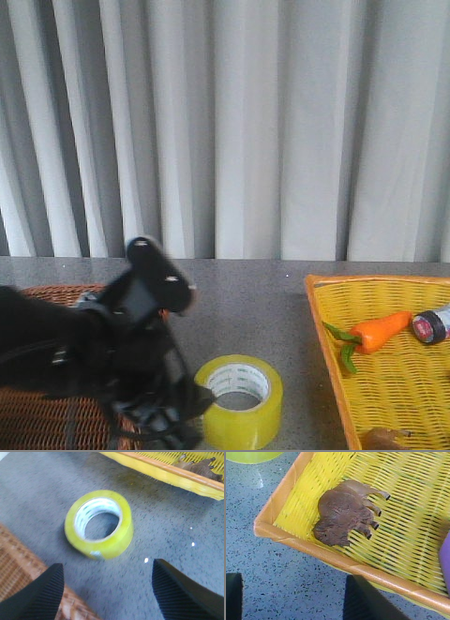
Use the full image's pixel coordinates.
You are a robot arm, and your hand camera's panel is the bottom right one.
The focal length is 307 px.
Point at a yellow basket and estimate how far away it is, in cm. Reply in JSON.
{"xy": [302, 459], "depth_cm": 28.0}
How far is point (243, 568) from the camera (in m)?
0.30
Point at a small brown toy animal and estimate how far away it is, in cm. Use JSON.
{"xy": [346, 512], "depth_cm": 28.9}
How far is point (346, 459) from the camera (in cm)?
35.8
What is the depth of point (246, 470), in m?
0.38
